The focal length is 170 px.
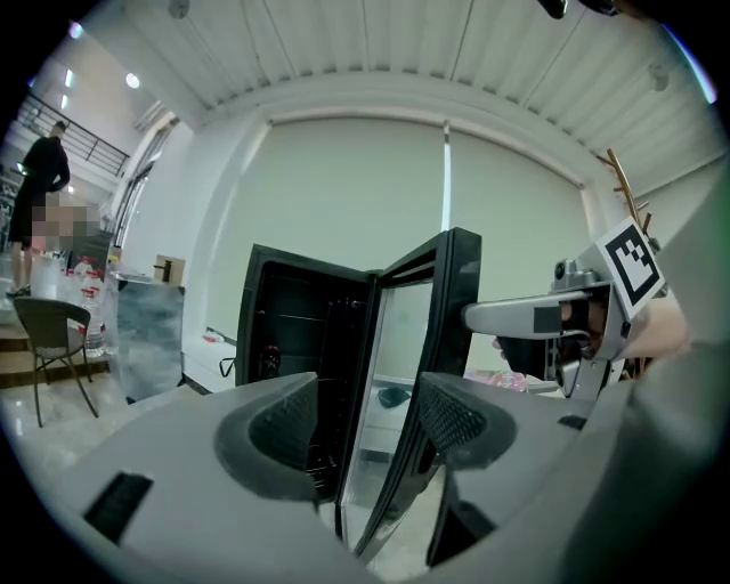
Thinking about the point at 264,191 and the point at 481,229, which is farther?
the point at 264,191

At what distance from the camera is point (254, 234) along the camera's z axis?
1168 mm

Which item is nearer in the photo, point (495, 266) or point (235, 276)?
point (495, 266)

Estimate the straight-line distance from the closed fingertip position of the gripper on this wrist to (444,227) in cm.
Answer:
118.3

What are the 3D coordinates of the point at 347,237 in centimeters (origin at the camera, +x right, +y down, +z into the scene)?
(-13.0, -33.4, 111.5)

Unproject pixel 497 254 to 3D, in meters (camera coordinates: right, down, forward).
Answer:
(0.915, -0.231, 1.025)

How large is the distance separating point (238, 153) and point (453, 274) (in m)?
1.97

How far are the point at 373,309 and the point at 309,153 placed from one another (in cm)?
148.2

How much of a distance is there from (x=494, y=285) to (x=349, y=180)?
1266mm

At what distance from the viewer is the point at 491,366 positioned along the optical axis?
0.96 metres

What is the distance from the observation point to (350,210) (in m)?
1.13

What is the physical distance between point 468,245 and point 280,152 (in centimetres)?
184.5

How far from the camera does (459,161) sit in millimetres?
1099

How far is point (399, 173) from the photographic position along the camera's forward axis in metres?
1.12

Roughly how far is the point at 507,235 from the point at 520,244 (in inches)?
5.44

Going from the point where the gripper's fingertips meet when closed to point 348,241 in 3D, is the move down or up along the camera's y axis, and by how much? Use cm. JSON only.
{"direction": "up", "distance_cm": 36.3}

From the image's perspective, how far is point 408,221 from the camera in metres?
1.09

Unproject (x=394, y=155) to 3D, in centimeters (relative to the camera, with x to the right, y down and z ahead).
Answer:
(21.2, -103.3, 114.1)

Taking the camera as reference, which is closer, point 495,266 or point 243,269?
point 495,266

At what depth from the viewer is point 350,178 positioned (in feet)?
3.77

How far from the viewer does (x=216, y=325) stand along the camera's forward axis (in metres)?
1.14

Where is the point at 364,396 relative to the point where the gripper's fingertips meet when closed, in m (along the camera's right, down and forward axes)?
(-0.015, 0.277, 0.363)

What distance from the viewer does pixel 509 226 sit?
103.1 centimetres

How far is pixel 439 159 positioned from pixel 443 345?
5.054 feet

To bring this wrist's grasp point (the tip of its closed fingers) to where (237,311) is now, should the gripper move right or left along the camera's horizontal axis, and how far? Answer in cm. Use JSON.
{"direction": "left", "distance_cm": 100.0}
